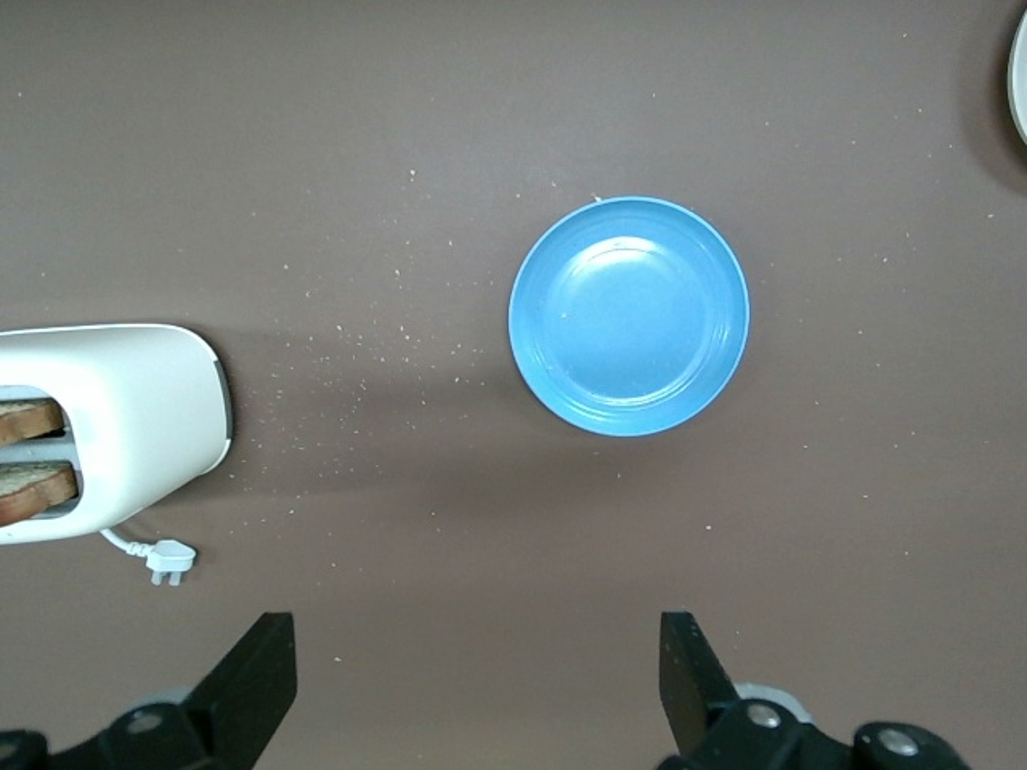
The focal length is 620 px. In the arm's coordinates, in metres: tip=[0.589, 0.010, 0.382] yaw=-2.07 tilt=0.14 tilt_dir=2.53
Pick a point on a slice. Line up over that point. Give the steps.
Slice: at (34, 488)
Going straight down, the gripper lands at: (514, 360)
Error right in the image ≈ -0.286 m
Error up in the image ≈ -0.039 m
Image right, in the arm's axes = (cos(yaw), sin(yaw)) = (cos(-2.07), sin(-2.07)) = (-0.479, -0.878)
Image up, in the arm's axes = (-sin(yaw), cos(yaw)) = (0.878, -0.479)
Move = error right × image right + error up × image up = -0.286 × (-0.479, -0.878) + (-0.039) × (0.878, -0.479) = (0.103, 0.270) m
New position = tip + move = (0.589, 0.010) + (0.103, 0.270) = (0.692, 0.280) m
Distance to move = √(0.103² + 0.270²) = 0.289 m
Lined up to begin with (within 0.02 m)? 0.289 ≥ 0.02, so no
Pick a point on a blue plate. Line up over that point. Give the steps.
Blue plate: at (629, 300)
Going straight down, the gripper lands at: (514, 360)
Error right in the image ≈ 0.098 m
Error up in the image ≈ 0.051 m
Image right, in the arm's axes = (cos(yaw), sin(yaw)) = (cos(-2.07), sin(-2.07)) = (-0.479, -0.878)
Image up, in the arm's axes = (-sin(yaw), cos(yaw)) = (0.878, -0.479)
Move = error right × image right + error up × image up = 0.098 × (-0.479, -0.878) + 0.051 × (0.878, -0.479) = (-0.002, -0.110) m
New position = tip + move = (0.589, 0.010) + (-0.002, -0.110) = (0.587, -0.100) m
Distance to move = √((-0.002)² + (-0.110)²) = 0.110 m
Lined up to begin with (within 0.02 m)? 0.110 ≥ 0.02, so no
